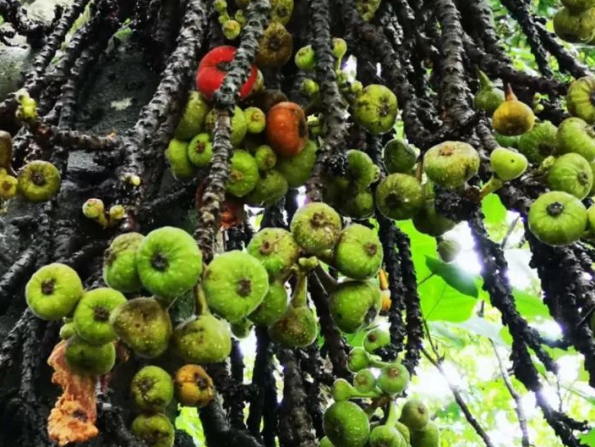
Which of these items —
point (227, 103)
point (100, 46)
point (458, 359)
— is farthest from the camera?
point (458, 359)

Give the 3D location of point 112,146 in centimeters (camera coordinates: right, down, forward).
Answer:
(-20, -8, 81)

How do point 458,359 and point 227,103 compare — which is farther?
point 458,359

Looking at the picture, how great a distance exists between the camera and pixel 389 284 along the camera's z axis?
113 cm

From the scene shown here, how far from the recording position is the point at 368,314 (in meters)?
0.91

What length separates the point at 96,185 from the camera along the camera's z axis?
3.41 ft

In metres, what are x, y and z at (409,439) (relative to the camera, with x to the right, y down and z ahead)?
(0.16, 0.30, 1.08)

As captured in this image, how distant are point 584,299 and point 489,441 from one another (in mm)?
877

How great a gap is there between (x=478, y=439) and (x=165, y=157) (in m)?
7.46

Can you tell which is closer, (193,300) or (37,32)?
(193,300)

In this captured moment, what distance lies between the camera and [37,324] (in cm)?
88

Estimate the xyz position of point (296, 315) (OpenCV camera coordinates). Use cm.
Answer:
(0, 10, 85)

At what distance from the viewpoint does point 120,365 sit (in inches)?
38.3

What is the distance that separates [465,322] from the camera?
6.25 feet

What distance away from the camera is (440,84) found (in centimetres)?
91

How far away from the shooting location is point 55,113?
1028 millimetres

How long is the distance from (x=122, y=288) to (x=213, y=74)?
13.5 inches

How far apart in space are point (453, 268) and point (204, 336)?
3.38 ft

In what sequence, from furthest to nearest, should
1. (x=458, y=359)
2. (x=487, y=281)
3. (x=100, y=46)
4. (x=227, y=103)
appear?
(x=458, y=359)
(x=100, y=46)
(x=487, y=281)
(x=227, y=103)

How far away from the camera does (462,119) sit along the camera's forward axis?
0.84 metres

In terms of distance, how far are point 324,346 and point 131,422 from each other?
0.31 meters

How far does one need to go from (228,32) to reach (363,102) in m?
0.21
